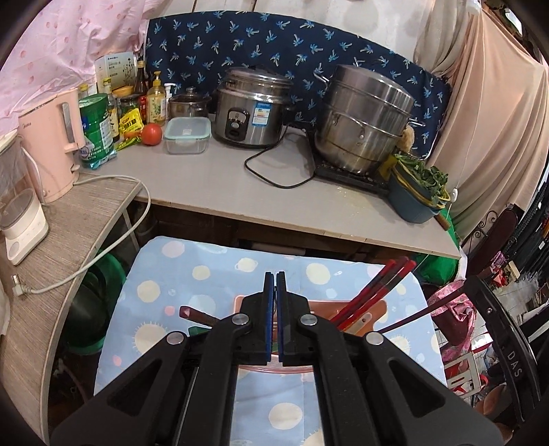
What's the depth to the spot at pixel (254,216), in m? Roughly 0.454 metres.
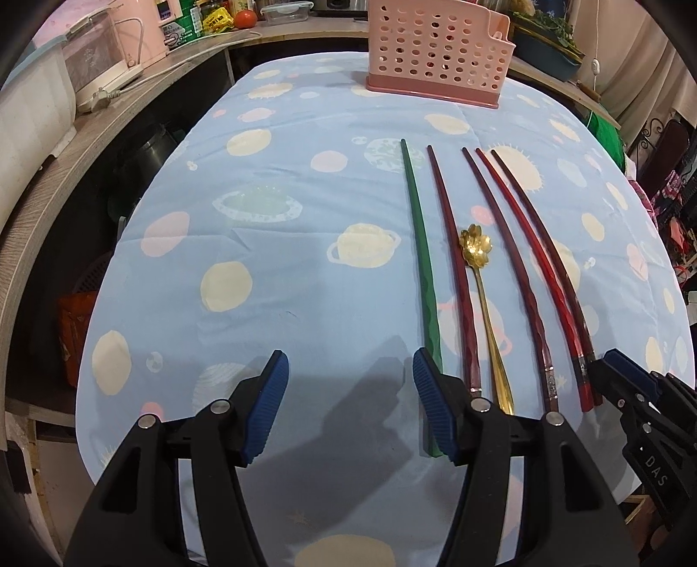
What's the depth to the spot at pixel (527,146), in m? Roughly 0.224 metres.
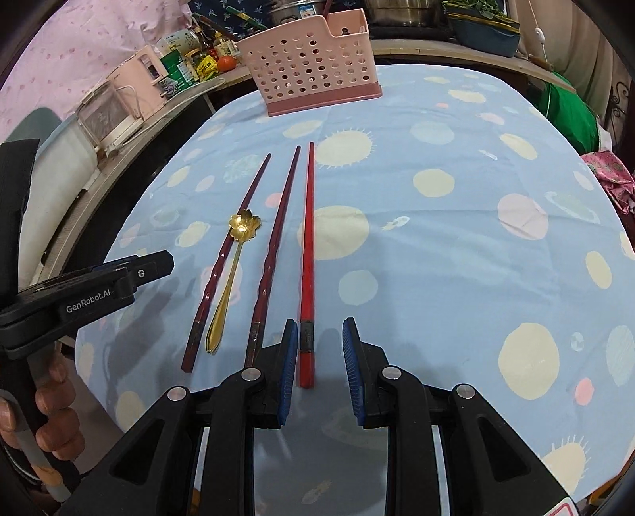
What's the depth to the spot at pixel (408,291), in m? Roughly 0.139 metres.
